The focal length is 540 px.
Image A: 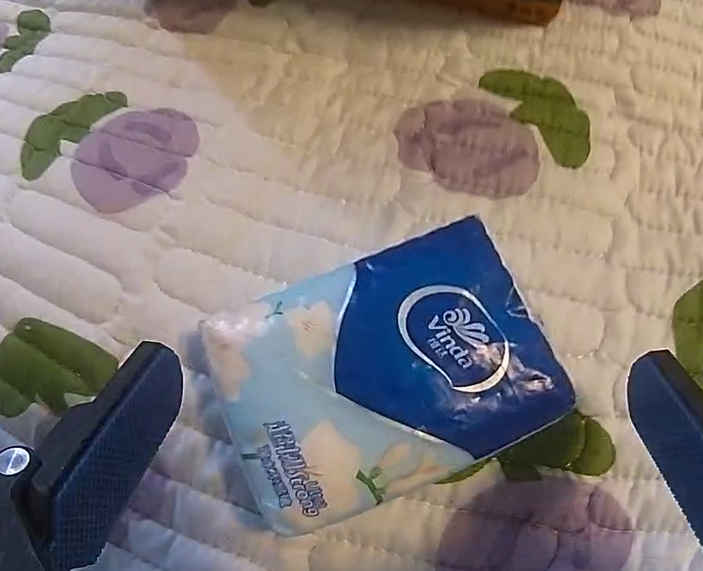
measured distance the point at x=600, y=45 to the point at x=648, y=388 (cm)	13.9
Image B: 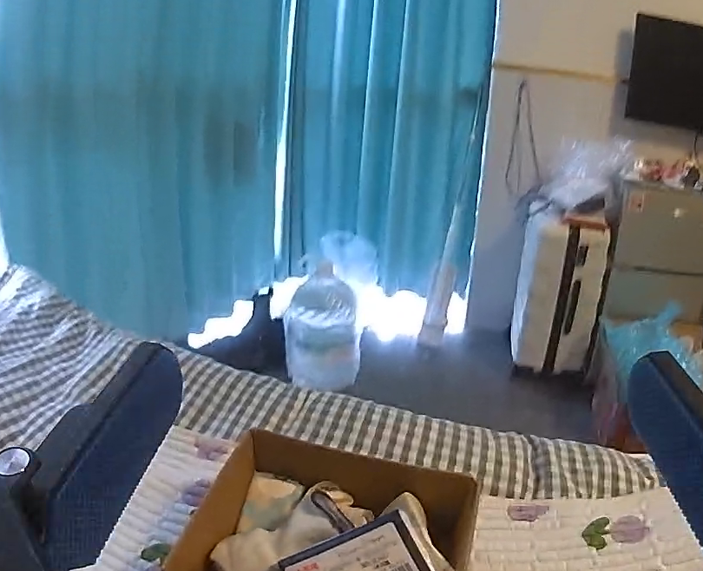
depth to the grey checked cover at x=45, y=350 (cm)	72.9
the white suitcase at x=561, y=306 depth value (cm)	181.0
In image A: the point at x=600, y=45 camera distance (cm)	17.3
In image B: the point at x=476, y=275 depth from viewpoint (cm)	229.8
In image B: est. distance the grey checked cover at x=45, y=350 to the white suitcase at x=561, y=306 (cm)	162.6
